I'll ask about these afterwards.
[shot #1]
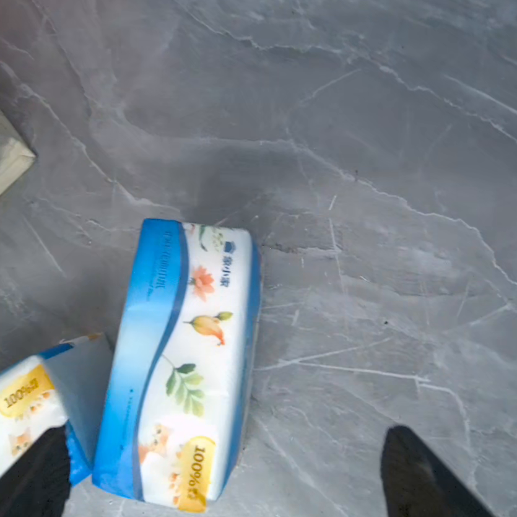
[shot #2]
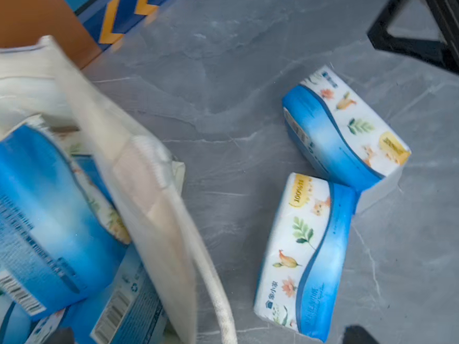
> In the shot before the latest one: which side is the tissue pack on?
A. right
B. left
B
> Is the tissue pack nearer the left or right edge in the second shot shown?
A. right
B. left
A
